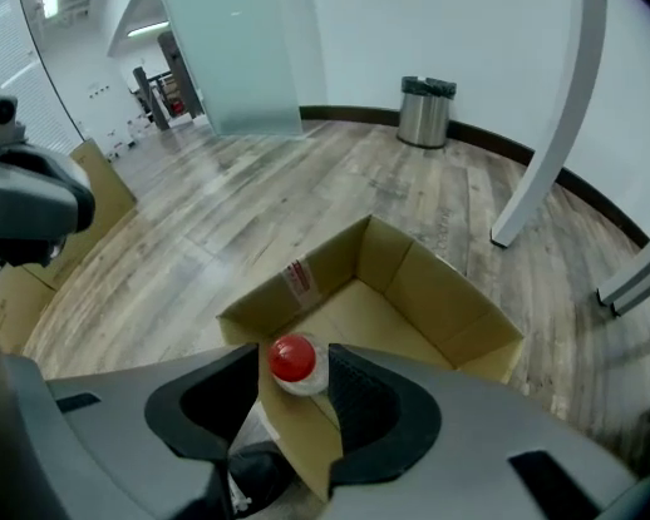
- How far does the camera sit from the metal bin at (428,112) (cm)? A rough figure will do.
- 63cm or so.
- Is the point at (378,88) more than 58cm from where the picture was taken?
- yes
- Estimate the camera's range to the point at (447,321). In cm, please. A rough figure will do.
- Roughly 27cm from the viewpoint.
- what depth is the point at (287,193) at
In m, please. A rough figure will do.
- Close to 0.61m.
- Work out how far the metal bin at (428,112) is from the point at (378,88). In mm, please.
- Best guess: 378mm.
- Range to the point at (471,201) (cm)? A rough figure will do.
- Depth: 54cm.
